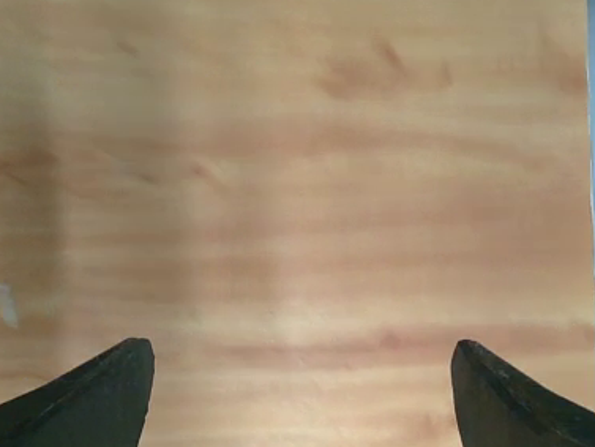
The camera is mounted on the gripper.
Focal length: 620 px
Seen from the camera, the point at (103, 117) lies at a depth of 14.7 inches.
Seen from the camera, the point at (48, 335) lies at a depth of 14.2 inches.
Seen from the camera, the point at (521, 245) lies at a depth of 16.0 inches.
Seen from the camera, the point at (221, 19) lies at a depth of 15.2 inches.
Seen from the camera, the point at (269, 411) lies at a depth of 14.8 inches.
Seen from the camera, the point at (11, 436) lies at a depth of 3.4 inches.
